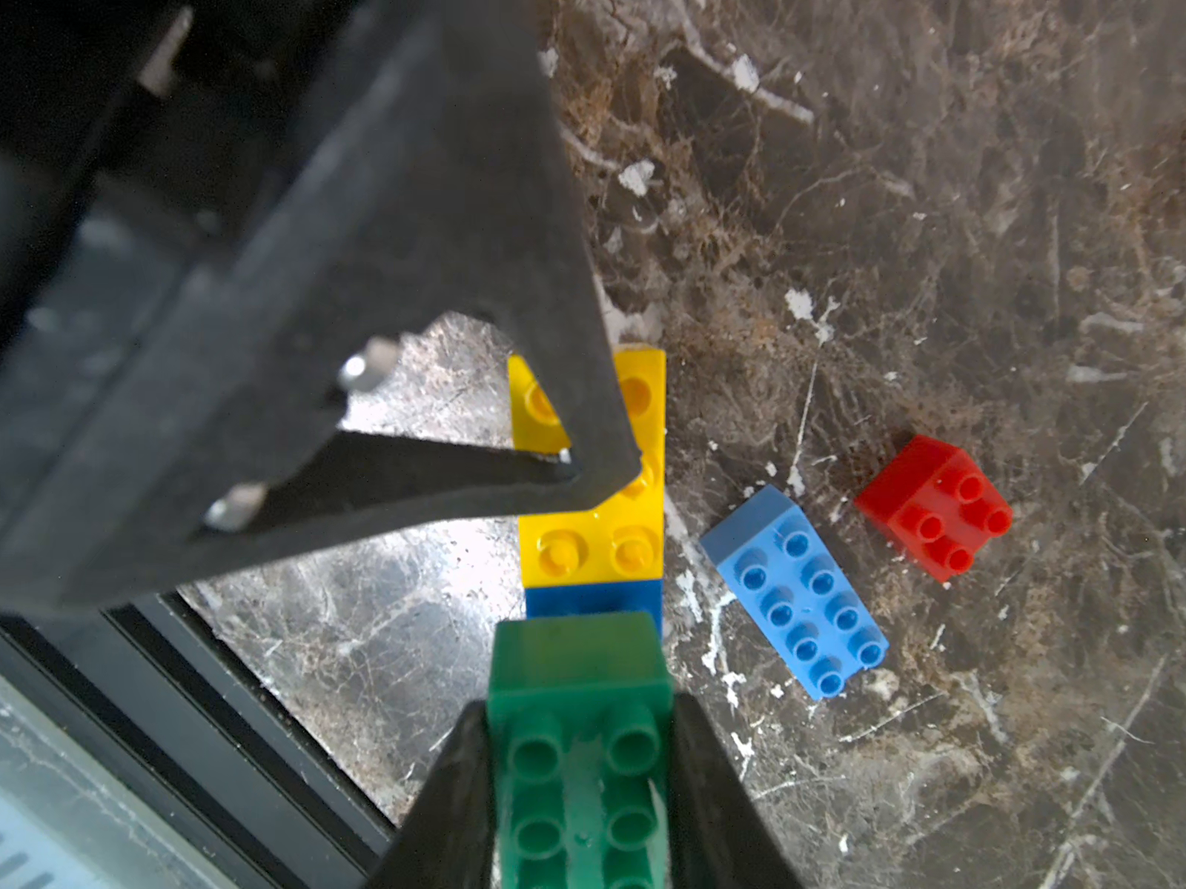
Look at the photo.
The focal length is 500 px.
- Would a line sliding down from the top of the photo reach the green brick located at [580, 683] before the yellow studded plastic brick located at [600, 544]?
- No.
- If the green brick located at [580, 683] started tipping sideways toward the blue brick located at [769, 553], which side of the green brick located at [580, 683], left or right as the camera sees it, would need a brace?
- Right.
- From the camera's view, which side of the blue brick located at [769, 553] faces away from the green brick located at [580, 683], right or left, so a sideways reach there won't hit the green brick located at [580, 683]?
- Right.
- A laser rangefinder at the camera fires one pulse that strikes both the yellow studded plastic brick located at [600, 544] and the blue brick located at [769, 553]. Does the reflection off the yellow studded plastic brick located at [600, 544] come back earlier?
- Yes.
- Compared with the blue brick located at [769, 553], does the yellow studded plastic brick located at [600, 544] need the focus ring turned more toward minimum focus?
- Yes.
